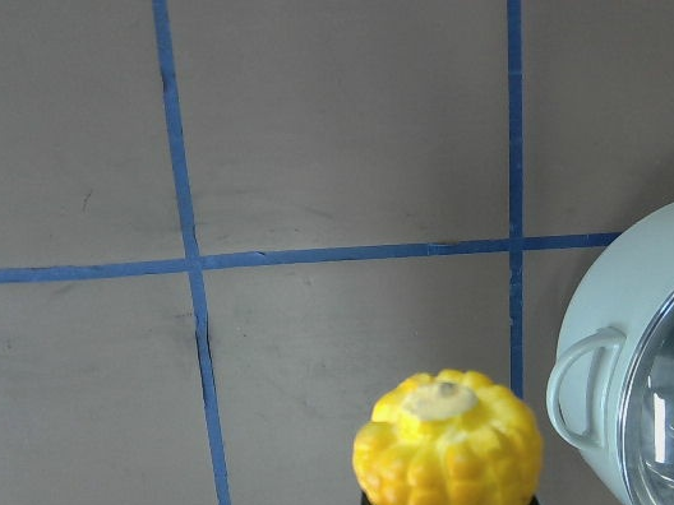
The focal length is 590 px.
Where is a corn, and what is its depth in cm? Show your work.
Position in the image: (446, 455)
Edge pixels: (363, 490), (534, 490)
Apparent span = 534 - 363 = 171 px
True span ≈ 4.0 cm
Distance from the camera = focal length * true span / apparent span = 590 * 4.0 / 171 = 13.8 cm
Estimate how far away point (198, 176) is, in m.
0.42
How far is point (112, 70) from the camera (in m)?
0.41
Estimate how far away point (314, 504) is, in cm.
48.3
